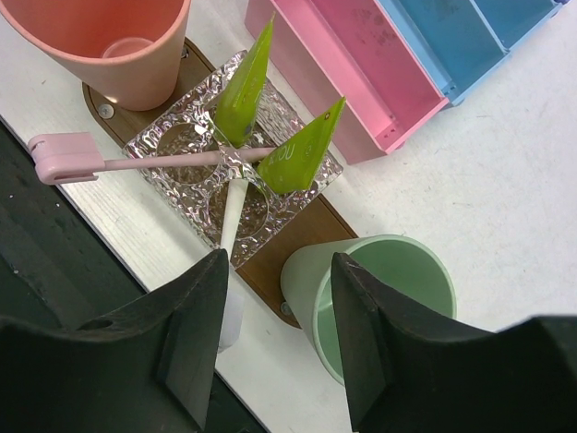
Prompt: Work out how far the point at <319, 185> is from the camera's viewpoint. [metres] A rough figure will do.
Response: approximately 0.24 metres

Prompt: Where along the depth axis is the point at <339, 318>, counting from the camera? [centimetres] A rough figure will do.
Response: approximately 13 centimetres

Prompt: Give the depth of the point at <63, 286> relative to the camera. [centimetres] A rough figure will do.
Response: approximately 30 centimetres

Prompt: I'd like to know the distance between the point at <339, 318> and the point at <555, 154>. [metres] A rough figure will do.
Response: approximately 0.42 metres

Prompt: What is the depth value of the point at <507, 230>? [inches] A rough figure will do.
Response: approximately 16 inches

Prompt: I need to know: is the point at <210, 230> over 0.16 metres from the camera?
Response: yep

